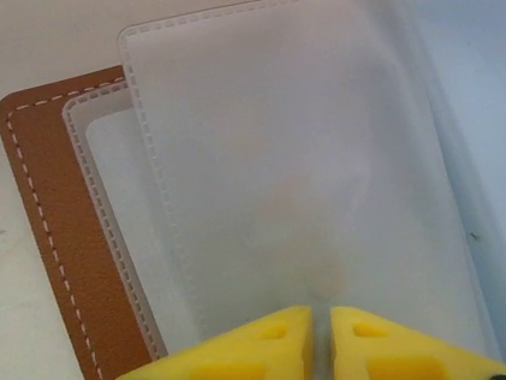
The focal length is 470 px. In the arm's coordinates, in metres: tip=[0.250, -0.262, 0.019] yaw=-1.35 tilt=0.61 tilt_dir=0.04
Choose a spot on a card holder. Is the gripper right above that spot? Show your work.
Card holder: at (37, 215)
Going straight down, the gripper lands at: (319, 330)
Gap right in the image ≈ -0.057 m
Gap up in the image ≈ 0.023 m
Image right, in the arm's axes = (cos(yaw), sin(yaw)) = (cos(-1.35), sin(-1.35)) = (0.219, -0.976)
Image up, in the arm's axes = (-sin(yaw), cos(yaw)) = (0.976, 0.219)
Move = gap right * image right + gap up * image up = -0.057 * (0.219, -0.976) + 0.023 * (0.976, 0.219) = (0.010, 0.061) m
Target = tip + move = (0.250, -0.262) + (0.010, 0.061) = (0.260, -0.201) m
Length of the move = sqrt(0.010^2 + 0.061^2) = 0.062 m
Lined up (within 0.02 m)? 0.062 >= 0.02, so no
